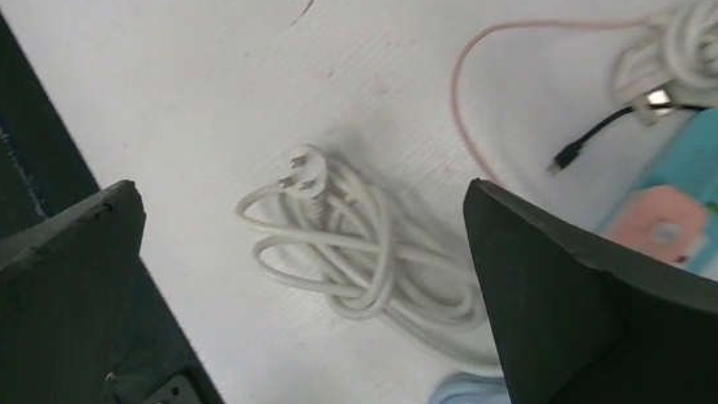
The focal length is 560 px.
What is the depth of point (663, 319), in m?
0.067
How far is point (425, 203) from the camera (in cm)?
37.6
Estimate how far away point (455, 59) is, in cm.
38.1
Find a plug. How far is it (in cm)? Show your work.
Pixel: (306, 181)
Opposite edges: (301, 198), (306, 145)
Size in the image = √((306 − 301)² + (198 − 145)²) = 53 px
Real size ≈ 3.4 cm
Distance from the camera = focal length × real size / size in the image = 560 × 3.4 / 53 = 35.9 cm
